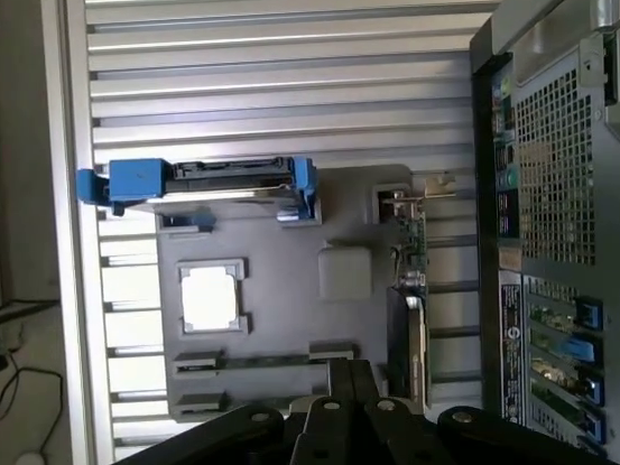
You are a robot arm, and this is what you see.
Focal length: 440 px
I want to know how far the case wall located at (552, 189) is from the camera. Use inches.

~10.8 inches

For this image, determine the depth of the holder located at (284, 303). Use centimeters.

~37.2 centimeters

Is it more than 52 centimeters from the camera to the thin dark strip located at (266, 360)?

No

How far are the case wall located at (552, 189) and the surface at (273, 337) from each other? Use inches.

~9.4 inches

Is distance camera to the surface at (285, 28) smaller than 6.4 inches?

No

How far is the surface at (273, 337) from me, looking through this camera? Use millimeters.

~372 millimeters

